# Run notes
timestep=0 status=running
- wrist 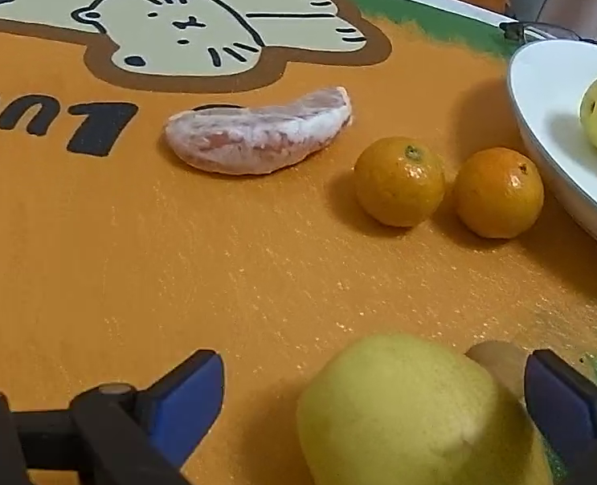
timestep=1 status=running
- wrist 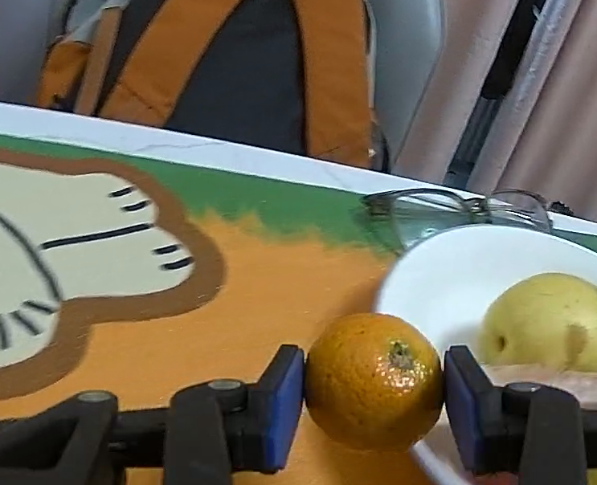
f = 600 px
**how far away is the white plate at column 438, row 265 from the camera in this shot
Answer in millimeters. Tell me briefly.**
Close to 285 mm.

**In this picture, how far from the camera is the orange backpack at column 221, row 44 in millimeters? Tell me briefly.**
About 571 mm from the camera.

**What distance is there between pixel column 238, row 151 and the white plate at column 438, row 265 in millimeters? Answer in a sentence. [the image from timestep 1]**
It comes to 164 mm.

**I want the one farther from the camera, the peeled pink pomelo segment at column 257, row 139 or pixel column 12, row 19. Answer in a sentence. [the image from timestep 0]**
The more distant is pixel column 12, row 19.

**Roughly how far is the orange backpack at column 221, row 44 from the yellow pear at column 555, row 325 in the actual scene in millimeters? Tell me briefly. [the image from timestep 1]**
Approximately 450 mm.

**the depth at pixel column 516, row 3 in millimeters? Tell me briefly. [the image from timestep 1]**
About 1362 mm from the camera.

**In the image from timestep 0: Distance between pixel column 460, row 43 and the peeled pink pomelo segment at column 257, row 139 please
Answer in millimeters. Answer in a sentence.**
My estimate is 212 mm.

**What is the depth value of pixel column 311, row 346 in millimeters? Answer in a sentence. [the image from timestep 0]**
Pixel column 311, row 346 sits about 213 mm away.

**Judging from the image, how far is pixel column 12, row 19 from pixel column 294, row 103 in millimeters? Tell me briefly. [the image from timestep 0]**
Just about 193 mm.

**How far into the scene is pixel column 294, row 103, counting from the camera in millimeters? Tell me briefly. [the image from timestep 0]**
285 mm from the camera.

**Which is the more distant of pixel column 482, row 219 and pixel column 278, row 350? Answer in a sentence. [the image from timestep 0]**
It would be pixel column 482, row 219.

